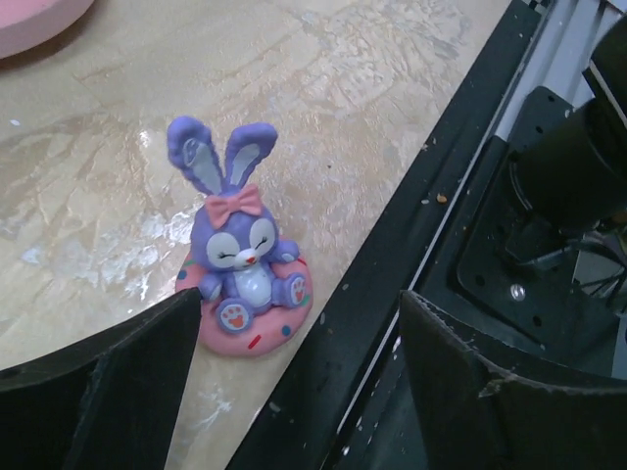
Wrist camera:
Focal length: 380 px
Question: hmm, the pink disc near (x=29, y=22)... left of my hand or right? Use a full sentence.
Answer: The lateral correction needed for the pink disc near (x=29, y=22) is to the left.

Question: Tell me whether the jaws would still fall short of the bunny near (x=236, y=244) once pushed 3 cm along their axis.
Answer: no

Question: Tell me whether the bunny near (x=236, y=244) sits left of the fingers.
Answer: yes

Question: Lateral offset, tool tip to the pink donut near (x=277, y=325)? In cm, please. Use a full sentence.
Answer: Laterally, the pink donut near (x=277, y=325) lies away from the gripper tips by 1.0 cm to the left.

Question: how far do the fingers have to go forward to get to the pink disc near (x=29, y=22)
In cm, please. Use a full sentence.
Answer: Along the gripper's pointing direction, the pink disc near (x=29, y=22) lies ahead of the fingertips by 11.5 cm.

